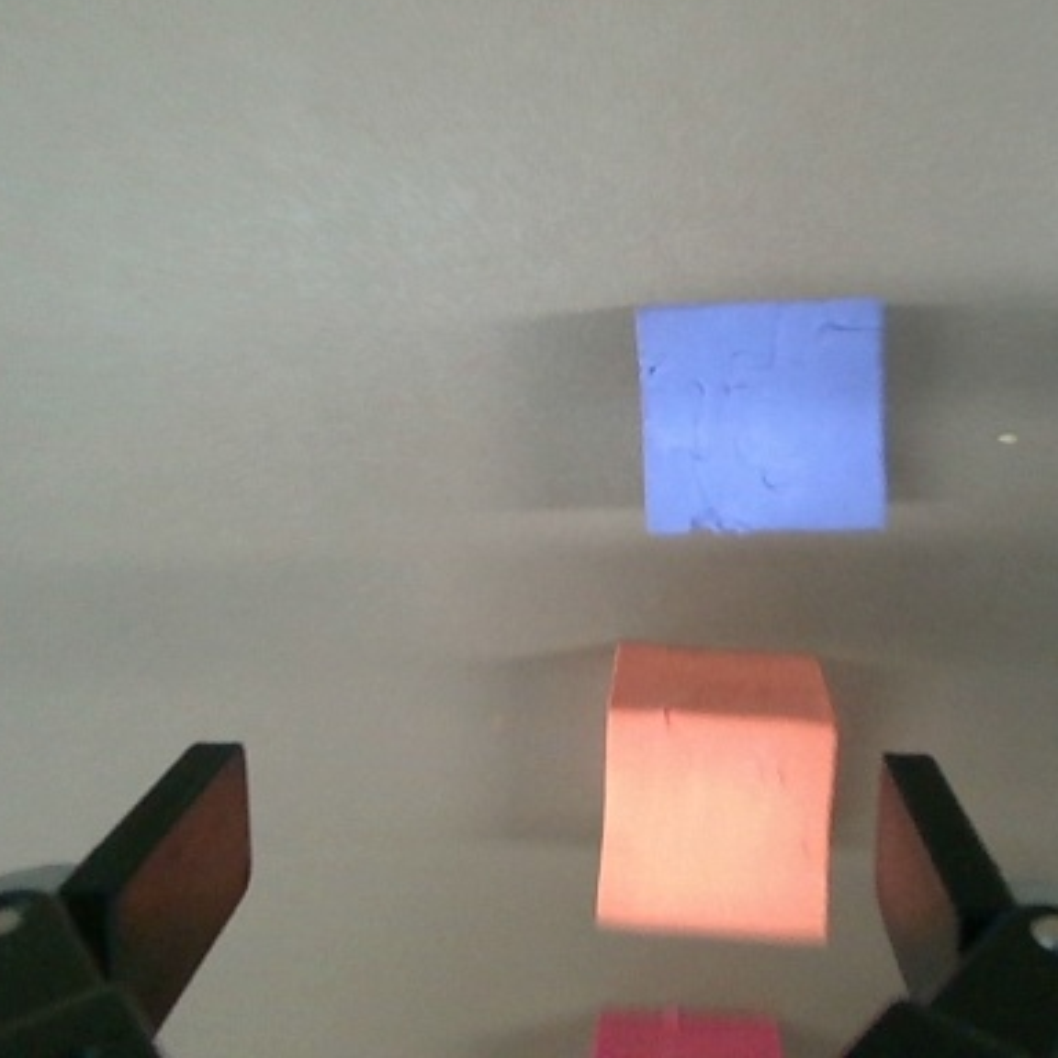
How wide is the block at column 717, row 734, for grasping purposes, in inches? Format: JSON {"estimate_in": 2.4}
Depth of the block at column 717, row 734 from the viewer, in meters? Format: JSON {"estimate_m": 0.285}
